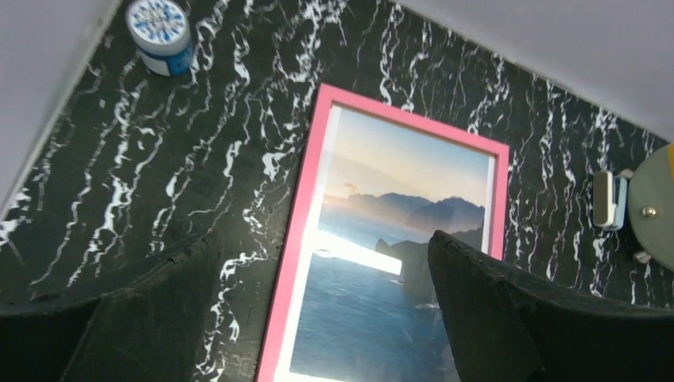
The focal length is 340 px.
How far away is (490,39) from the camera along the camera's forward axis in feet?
2.044

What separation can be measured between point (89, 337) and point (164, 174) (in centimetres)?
40.2

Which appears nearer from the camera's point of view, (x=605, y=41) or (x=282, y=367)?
(x=282, y=367)

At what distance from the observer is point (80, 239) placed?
1.286ft

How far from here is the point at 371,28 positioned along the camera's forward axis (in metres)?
0.563

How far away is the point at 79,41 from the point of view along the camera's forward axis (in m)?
0.427

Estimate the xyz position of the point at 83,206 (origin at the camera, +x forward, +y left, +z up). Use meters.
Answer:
(0.398, 0.291, -0.014)

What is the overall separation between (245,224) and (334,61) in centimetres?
28.3

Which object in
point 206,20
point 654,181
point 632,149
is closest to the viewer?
point 206,20

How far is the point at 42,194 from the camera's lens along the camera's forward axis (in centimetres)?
38.9

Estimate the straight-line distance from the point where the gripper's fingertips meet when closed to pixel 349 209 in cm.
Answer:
34.1

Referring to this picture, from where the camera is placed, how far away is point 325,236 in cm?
47.1

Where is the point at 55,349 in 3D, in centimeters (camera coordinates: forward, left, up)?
(5.8, 4.7, -2.7)

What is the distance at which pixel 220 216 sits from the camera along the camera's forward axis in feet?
1.449

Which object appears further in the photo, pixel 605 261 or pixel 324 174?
pixel 605 261

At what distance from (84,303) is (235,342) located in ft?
1.292

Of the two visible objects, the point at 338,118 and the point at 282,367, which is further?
the point at 338,118

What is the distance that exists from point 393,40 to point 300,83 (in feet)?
0.608

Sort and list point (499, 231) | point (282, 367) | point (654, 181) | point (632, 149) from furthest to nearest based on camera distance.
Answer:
point (632, 149) > point (654, 181) > point (499, 231) > point (282, 367)

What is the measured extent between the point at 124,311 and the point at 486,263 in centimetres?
9.5

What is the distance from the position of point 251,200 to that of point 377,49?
0.320 meters

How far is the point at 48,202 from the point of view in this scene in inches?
15.33

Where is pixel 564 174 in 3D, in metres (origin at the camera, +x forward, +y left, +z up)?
(0.630, -0.433, 0.036)

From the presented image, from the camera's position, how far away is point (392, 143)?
0.529 metres

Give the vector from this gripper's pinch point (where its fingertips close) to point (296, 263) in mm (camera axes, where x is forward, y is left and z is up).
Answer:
(302, 42, -72)

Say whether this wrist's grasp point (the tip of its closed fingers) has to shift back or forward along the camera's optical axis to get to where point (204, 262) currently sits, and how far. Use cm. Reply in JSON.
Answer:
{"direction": "back", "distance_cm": 2.3}

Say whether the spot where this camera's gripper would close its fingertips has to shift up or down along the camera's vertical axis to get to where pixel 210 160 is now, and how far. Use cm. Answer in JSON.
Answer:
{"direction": "up", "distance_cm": 6.2}
